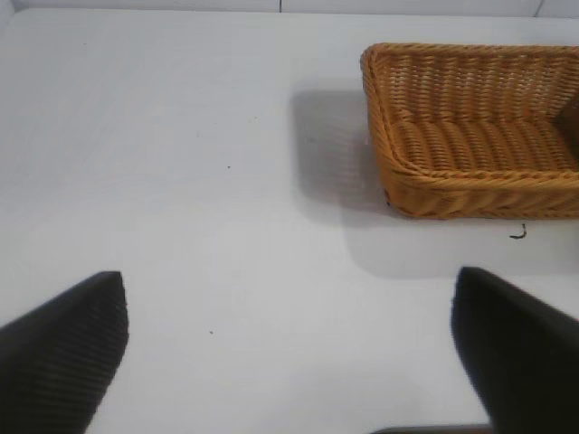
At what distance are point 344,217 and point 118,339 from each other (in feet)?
1.150

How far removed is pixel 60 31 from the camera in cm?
61.6

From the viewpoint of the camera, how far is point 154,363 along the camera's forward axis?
361 millimetres

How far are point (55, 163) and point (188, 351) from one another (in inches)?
9.83

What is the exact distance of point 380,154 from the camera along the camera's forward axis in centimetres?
40.4

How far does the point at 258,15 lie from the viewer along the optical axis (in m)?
0.662

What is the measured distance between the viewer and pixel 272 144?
1.675 ft

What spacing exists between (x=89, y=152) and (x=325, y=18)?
377mm

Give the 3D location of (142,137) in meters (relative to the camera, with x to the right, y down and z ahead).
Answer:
(-0.165, -0.072, 0.506)

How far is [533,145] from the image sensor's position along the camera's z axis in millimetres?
508

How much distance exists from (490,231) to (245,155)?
25.8cm

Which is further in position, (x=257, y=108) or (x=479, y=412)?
(x=257, y=108)

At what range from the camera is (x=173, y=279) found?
40.5 cm

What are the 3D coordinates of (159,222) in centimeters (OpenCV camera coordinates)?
(-12.7, 1.7, 44.0)

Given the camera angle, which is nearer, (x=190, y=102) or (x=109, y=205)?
(x=109, y=205)

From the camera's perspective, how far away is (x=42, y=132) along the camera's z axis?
503 mm

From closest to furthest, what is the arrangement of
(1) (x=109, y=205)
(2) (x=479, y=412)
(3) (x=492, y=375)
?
(3) (x=492, y=375), (2) (x=479, y=412), (1) (x=109, y=205)

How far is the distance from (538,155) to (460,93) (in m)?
0.105

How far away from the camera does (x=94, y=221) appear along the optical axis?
0.437 meters

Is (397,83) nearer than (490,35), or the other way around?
(397,83)

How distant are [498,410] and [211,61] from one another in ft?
1.838

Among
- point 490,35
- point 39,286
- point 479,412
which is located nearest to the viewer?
point 479,412

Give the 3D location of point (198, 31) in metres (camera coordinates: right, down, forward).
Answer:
(-0.130, -0.234, 0.632)
